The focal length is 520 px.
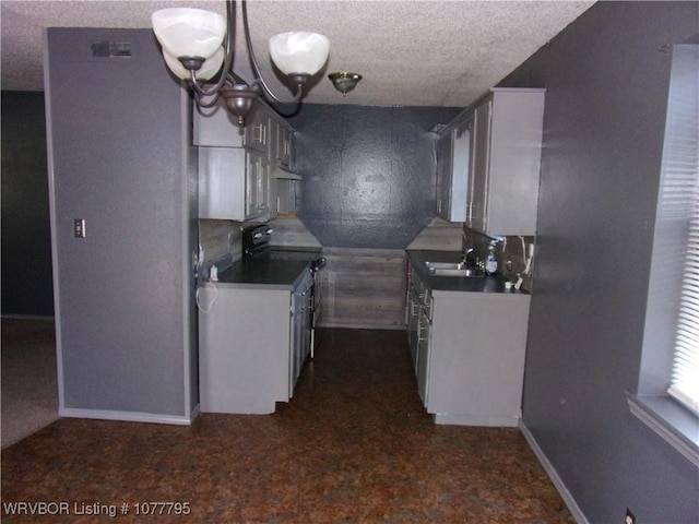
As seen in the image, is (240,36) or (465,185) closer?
(240,36)

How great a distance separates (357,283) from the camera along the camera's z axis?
593 cm

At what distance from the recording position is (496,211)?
332 cm

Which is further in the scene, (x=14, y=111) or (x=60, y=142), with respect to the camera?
(x=14, y=111)

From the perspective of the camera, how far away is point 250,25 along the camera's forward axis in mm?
2947

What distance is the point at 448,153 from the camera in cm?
485

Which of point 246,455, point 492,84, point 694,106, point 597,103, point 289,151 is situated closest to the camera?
point 694,106

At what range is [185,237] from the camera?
329 centimetres

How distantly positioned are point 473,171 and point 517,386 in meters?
1.54

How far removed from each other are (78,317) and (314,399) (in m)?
1.75

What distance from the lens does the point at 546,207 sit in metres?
3.14

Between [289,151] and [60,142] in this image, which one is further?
[289,151]

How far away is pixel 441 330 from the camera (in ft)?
11.4

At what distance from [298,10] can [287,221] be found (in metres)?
3.39

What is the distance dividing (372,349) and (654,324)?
3.48m

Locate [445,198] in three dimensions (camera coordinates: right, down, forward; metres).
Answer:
(0.92, -0.61, 4.98)

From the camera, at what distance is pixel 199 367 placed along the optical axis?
3604mm

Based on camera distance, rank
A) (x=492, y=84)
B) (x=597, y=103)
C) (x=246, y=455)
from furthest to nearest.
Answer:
(x=492, y=84) > (x=246, y=455) > (x=597, y=103)

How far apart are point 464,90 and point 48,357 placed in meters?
4.44

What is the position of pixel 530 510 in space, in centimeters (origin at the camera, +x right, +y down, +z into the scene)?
(91, 125, 260)

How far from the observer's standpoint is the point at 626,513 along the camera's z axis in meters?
2.06

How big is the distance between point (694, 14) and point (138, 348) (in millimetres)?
3354

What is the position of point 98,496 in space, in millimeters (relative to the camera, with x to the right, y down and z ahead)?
(-1268, 1185, 2623)
